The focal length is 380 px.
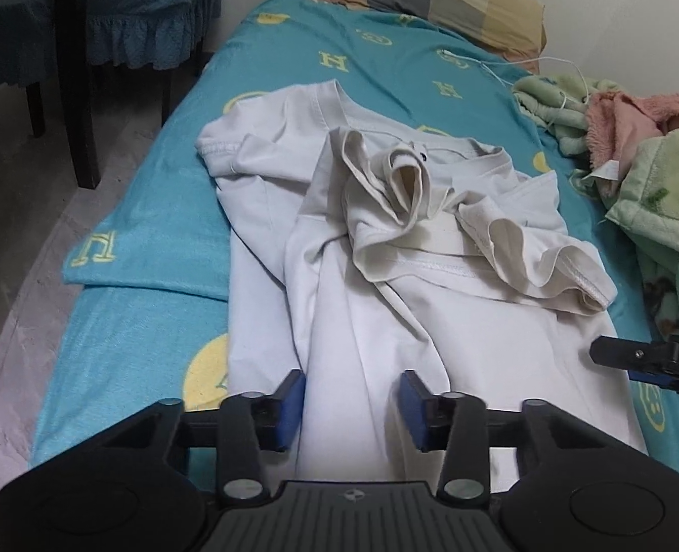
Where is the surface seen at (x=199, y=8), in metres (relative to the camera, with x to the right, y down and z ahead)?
(-0.358, -0.675, 0.726)

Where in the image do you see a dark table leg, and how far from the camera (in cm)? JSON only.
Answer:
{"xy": [75, 62], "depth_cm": 48.7}

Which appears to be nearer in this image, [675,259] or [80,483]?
[80,483]

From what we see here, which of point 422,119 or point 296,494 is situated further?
point 422,119

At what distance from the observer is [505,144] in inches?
18.60

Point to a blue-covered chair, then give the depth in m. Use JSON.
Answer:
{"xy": [113, 16], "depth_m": 0.605}

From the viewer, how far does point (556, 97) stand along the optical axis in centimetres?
62.9

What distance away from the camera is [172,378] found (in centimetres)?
18.1

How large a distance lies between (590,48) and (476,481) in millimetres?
1607

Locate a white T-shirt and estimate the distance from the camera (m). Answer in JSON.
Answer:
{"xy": [401, 300], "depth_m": 0.186}

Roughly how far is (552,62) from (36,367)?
5.637 ft

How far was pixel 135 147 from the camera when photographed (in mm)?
830

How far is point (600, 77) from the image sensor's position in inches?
39.06

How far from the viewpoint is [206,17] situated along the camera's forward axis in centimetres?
81.1

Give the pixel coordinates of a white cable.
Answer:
[491,63]

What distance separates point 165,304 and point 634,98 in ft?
2.602

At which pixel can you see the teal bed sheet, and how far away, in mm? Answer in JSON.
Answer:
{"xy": [158, 240], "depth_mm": 231}

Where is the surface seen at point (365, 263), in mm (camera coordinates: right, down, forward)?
(12, -6, 181)

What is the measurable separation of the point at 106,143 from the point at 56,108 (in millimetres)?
307

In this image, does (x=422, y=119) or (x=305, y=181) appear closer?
(x=305, y=181)

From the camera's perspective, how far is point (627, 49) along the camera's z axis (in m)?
0.847

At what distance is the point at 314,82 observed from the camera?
0.420 m
